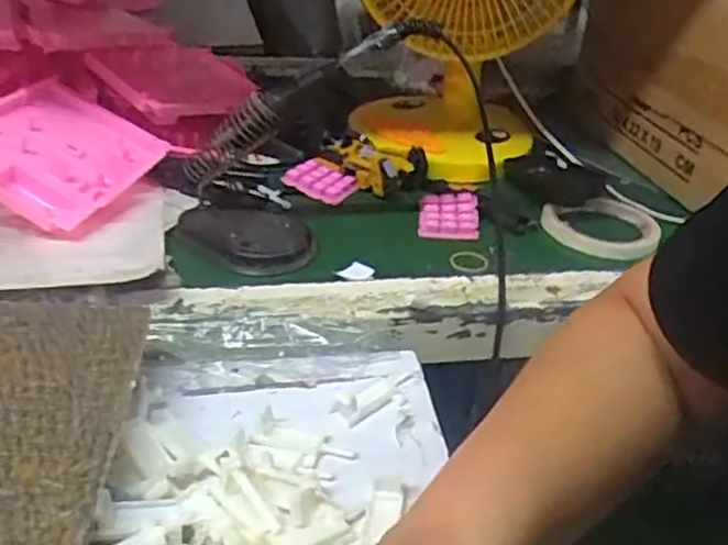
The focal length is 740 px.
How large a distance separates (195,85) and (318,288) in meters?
0.412

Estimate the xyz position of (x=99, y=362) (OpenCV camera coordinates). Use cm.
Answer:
(-14.4, 4.9, 39.9)

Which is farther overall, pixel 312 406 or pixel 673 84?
pixel 673 84

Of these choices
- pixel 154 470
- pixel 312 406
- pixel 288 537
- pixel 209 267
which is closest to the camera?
pixel 288 537

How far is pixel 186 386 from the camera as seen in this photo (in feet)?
1.486

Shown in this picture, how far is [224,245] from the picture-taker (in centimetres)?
57.3

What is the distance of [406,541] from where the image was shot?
0.252 meters

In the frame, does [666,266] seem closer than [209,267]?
Yes

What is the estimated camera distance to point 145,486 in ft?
1.211

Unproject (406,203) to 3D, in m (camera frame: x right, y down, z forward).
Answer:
(0.039, -0.064, 0.683)

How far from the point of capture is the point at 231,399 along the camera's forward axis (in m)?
0.447

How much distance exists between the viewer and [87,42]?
28.37 inches

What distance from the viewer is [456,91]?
0.799m

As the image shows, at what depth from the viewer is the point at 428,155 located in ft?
2.323

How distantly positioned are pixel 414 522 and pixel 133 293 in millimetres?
292

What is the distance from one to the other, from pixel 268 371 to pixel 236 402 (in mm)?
30

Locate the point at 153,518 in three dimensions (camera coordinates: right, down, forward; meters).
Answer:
(-0.098, 0.114, 0.341)

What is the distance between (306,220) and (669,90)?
35.4 cm

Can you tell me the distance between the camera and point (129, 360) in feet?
1.320

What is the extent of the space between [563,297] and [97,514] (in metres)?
0.350

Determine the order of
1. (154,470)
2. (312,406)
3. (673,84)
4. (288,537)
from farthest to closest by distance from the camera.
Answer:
(673,84) > (312,406) > (154,470) > (288,537)

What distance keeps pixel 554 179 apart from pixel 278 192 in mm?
263
